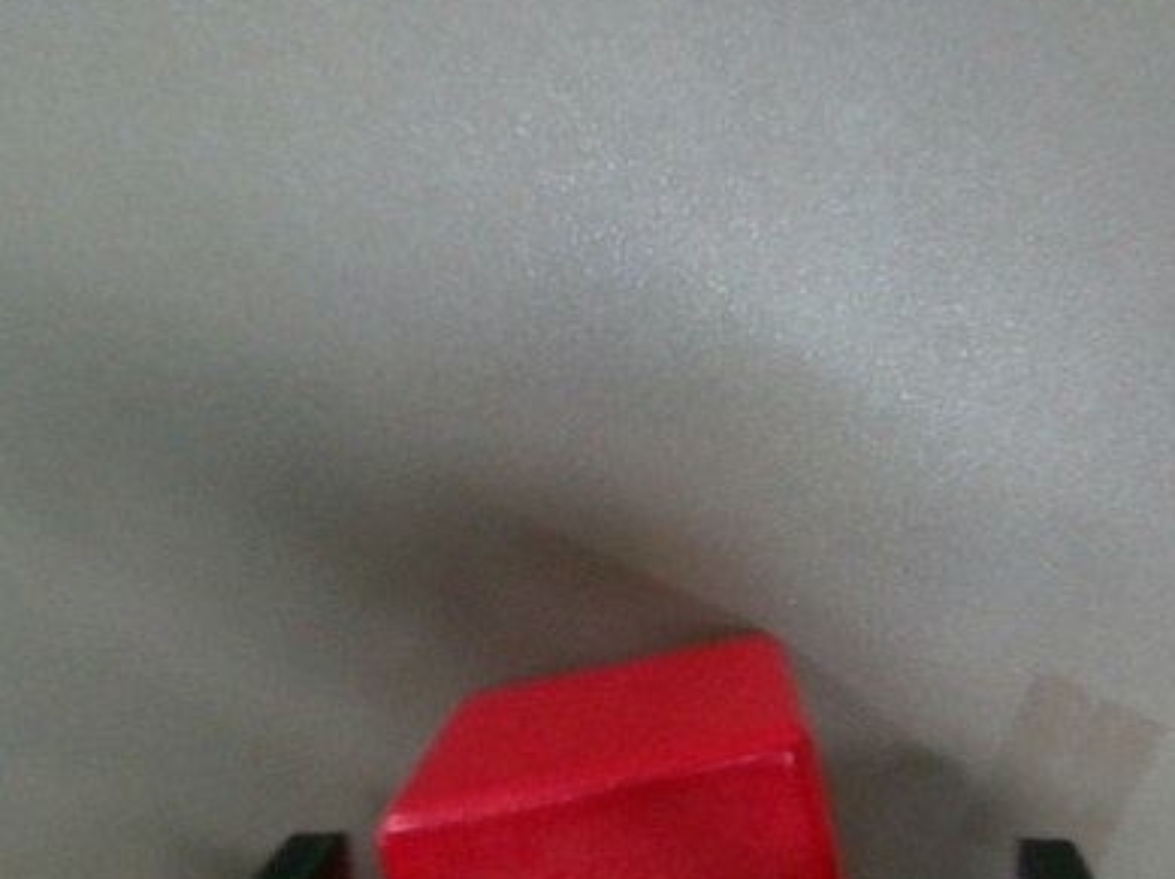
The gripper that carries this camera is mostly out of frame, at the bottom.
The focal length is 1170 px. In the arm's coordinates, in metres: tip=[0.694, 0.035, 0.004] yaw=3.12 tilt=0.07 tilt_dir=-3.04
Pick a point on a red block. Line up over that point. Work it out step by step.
Red block: at (605, 844)
Where the gripper would land: (685, 869)
Gap right in the image ~ -0.008 m
Gap up in the image ~ 0.021 m
Image right, in the arm's axes = (cos(yaw), sin(yaw)) = (cos(3.12), sin(3.12)) = (-1.000, 0.022)
Image up, in the arm's axes = (-sin(yaw), cos(yaw)) = (-0.022, -1.000)
Move = gap right * image right + gap up * image up = -0.008 * (-1.000, 0.022) + 0.021 * (-0.022, -1.000) = (0.008, -0.021) m
Target = tip + move = (0.694, 0.035) + (0.008, -0.021) = (0.702, 0.014) m
Distance to move = sqrt(0.008**2 + (-0.021)**2) = 0.022 m
Already lined up (within 0.02 m)? 0.022 >= 0.02, so no
